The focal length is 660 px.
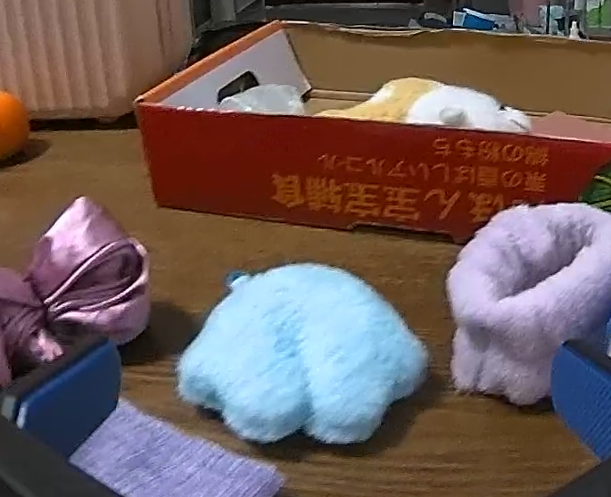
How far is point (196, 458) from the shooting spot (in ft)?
0.695

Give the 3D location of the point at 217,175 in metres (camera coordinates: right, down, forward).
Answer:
(-0.052, -0.042, 0.387)

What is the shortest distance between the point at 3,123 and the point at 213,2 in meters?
3.767

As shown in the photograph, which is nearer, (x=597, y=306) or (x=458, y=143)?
(x=597, y=306)

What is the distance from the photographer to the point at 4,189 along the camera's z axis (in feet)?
1.496

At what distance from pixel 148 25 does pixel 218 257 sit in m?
0.259

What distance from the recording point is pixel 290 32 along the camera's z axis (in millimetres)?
559

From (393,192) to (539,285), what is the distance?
5.07 inches

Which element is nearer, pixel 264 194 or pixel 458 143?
pixel 458 143

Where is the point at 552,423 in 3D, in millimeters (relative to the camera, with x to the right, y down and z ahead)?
(95, 70, 242)

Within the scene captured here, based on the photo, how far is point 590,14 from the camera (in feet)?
5.564

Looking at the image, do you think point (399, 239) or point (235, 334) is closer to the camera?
point (235, 334)

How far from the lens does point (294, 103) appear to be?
427 millimetres

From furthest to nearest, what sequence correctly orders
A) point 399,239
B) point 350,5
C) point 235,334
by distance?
point 350,5 → point 399,239 → point 235,334

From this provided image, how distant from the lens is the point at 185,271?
0.353 m

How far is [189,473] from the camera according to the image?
8.01 inches

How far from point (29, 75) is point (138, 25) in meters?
0.111

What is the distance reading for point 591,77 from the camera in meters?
0.487

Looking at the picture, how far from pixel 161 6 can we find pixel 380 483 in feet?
1.474

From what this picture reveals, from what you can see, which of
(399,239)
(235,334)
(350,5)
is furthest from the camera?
(350,5)

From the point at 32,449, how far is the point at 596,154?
0.294 m

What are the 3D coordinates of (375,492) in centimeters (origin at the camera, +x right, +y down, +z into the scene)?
(2.4, 8.6, 22.3)

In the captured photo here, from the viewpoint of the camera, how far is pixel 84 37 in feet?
1.656
